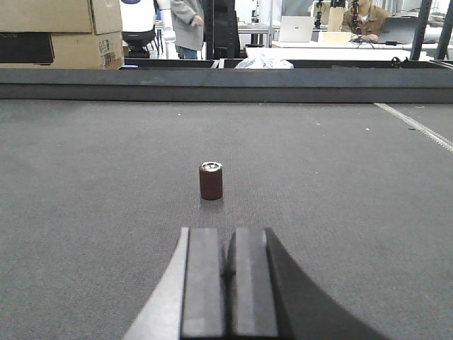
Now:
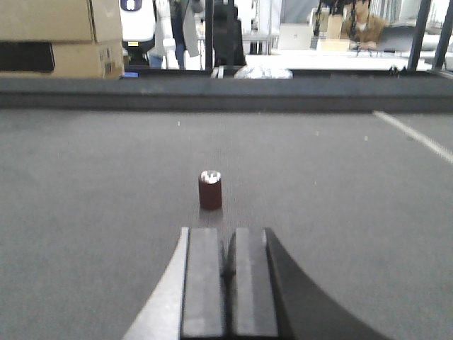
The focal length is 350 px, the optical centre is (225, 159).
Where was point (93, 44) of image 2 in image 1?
[92, 35]
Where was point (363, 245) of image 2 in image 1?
[364, 234]
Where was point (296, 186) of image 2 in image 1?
[297, 176]
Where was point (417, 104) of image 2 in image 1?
[419, 95]
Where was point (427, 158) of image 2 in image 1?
[428, 148]
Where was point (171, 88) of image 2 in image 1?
[171, 80]
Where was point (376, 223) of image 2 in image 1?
[377, 212]
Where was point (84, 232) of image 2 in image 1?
[85, 221]
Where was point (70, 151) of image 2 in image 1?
[70, 142]
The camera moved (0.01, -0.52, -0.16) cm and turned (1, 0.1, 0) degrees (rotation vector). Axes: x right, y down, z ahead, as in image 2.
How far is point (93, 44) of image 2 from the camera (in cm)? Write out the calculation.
Same point in image 1: (92, 35)
Lens distortion: small
Without the rotation = (92, 35) rotated by (-1, -0.1, 0) degrees = (92, 42)
Disparity in y = 42 − 44 = -2 px, too small to triangulate
Depth ≈ 87.5 cm
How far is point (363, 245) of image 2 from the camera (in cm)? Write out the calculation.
Same point in image 1: (364, 234)
Lens distortion: small
Without the rotation = (364, 234) rotated by (-1, -0.1, 0) degrees = (364, 240)
Disparity in y = 240 − 245 = -5 px, too small to triangulate
Depth ≈ 37.6 cm
